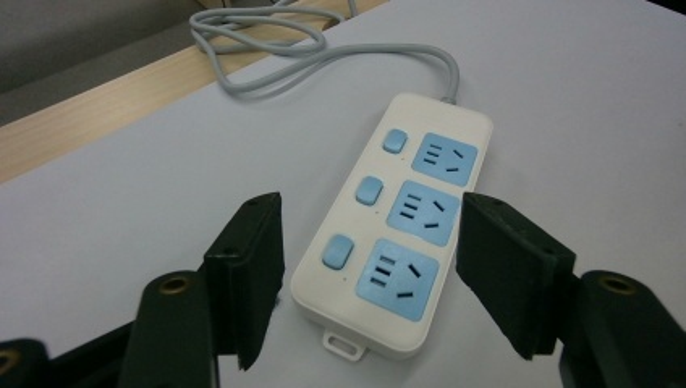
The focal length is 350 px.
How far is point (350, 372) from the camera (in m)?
0.180
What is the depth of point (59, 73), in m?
1.508
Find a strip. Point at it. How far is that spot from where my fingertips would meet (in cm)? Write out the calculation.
Where the fingertips would meet: at (372, 217), depth ≈ 11.4 cm
Strip: at (405, 235), depth ≈ 19.0 cm
Forward = object depth - fingertip depth = 19.0 - 11.4 = 7.6 cm
Right of the fingertips ≈ 2.4 cm
Down from the fingertips ≈ 1.5 cm
Straight-line distance = √(forward² + right² + down²) = √(7.6² + 2.4² + 1.5²) = 8.1 cm
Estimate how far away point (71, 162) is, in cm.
26.1
